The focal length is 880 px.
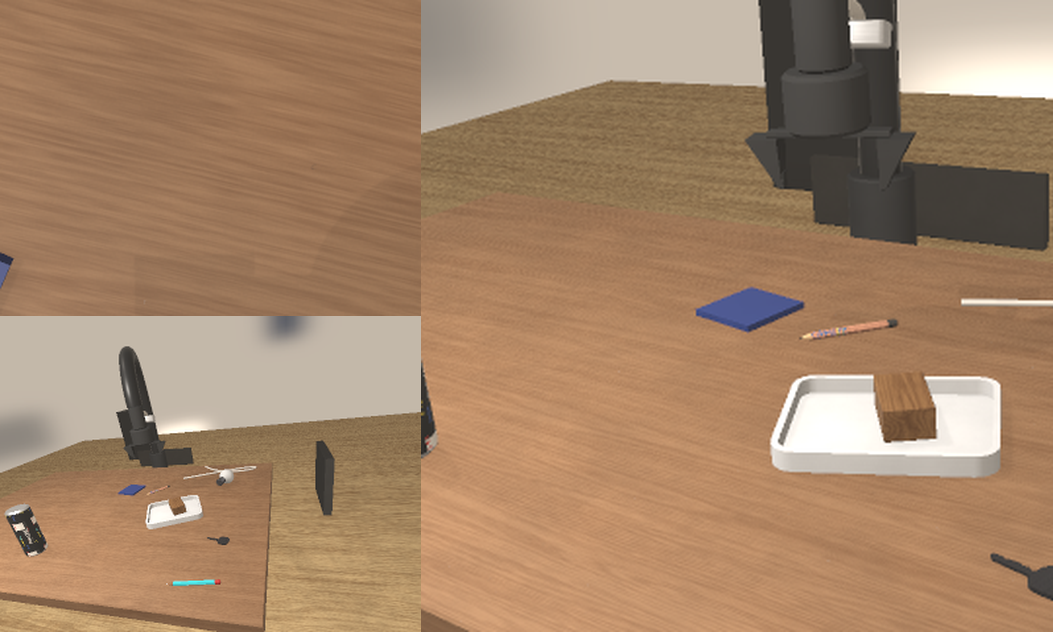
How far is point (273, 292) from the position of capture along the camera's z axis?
0.252m

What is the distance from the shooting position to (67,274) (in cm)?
24.8

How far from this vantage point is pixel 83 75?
23.7 centimetres

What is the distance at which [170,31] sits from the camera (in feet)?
0.773

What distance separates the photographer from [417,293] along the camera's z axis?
10.01 inches
